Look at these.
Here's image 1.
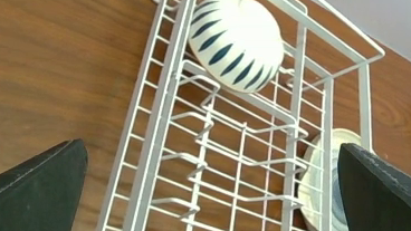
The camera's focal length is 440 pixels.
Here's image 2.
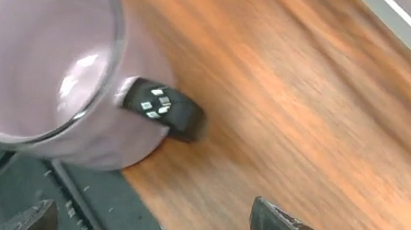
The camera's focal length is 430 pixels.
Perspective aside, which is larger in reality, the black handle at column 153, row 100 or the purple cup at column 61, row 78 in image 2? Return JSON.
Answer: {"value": "purple cup"}
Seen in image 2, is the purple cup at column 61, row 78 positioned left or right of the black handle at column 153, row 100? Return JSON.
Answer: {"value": "left"}
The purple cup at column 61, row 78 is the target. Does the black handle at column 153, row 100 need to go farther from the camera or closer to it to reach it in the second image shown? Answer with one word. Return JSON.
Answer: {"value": "farther"}
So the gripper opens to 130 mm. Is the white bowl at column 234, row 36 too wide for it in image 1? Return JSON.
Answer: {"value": false}
